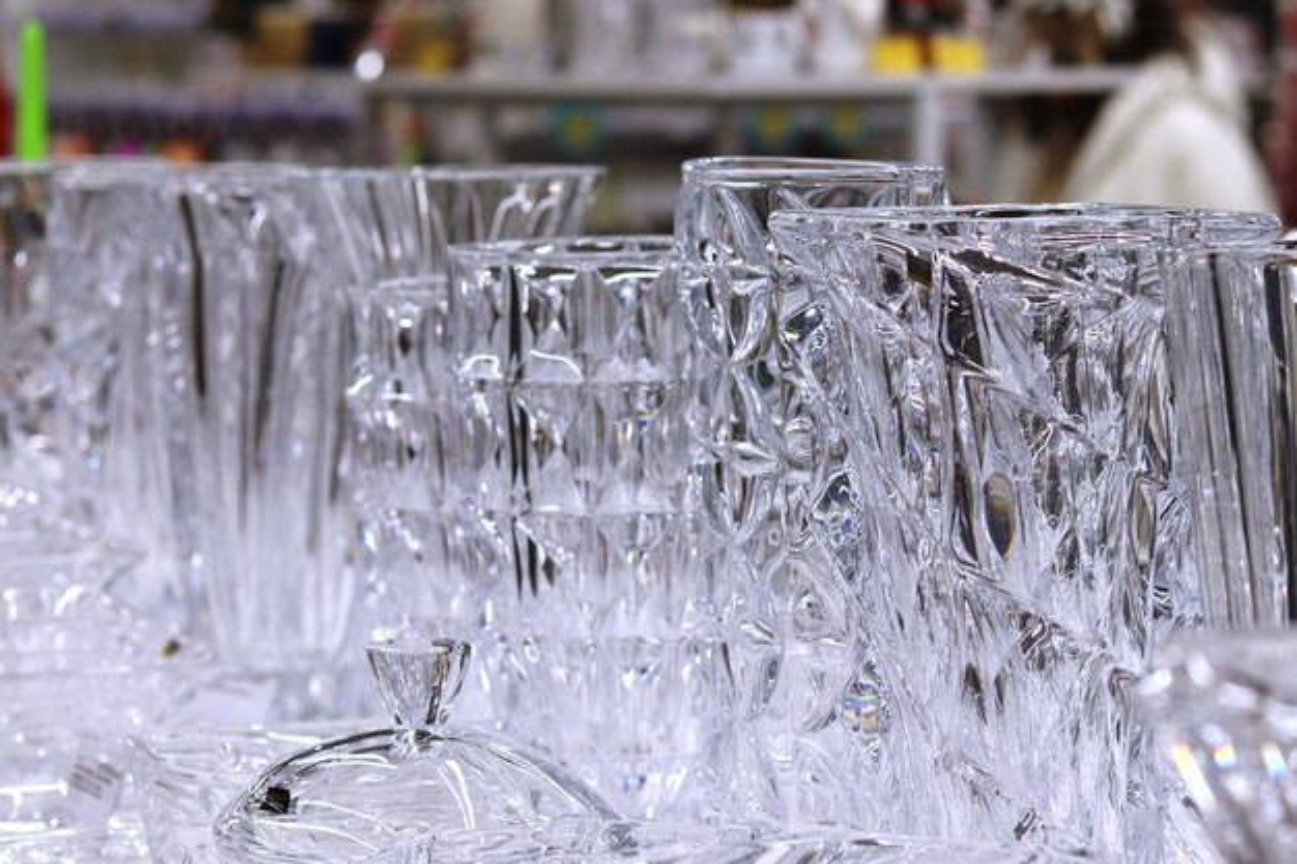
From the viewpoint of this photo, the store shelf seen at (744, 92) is 466 cm away.
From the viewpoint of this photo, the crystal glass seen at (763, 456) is 137 cm away.
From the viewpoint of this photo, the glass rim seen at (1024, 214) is 129 cm away.
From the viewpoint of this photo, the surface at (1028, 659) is 128 cm away.
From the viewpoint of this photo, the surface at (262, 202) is 174 cm away.
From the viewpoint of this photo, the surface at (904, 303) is 127 cm away.
